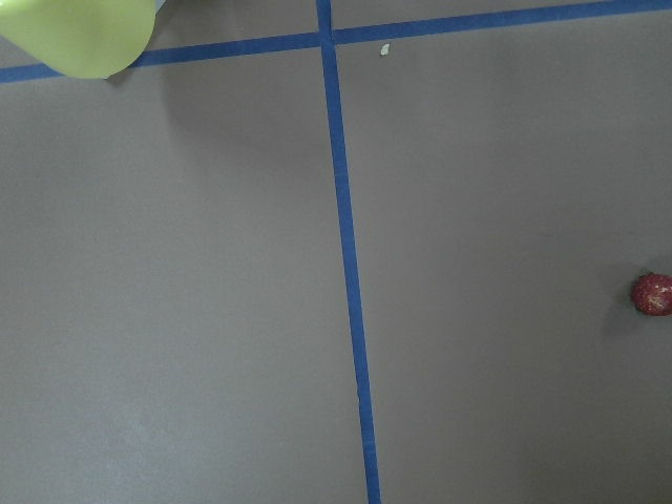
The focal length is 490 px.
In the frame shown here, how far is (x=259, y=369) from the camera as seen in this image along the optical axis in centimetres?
37.2

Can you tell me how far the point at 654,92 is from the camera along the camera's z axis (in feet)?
1.119

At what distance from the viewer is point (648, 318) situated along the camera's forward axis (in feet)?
1.197

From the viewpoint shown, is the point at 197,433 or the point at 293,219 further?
the point at 197,433

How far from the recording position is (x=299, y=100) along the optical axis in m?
0.343

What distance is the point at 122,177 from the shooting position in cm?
35.0

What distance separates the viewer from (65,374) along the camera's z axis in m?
0.373

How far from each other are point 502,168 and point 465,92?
0.195 feet

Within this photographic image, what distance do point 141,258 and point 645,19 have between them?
39.4cm

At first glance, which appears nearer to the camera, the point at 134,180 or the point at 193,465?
the point at 134,180

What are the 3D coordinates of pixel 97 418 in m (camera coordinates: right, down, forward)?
(-0.186, 0.127, 0.378)

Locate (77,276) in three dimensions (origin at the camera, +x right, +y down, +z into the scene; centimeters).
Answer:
(-19.2, 1.6, 36.1)

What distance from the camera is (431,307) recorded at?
364 mm

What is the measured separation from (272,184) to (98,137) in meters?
0.127

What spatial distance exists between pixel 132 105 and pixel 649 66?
0.362 metres

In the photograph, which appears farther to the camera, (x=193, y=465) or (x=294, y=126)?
(x=193, y=465)

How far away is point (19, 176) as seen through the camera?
13.78 inches

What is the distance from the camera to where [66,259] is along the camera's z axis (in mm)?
359

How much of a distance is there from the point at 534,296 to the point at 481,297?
40 millimetres

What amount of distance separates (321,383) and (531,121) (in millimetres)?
245

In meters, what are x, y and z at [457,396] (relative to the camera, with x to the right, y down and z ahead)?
(0.093, 0.109, 0.375)
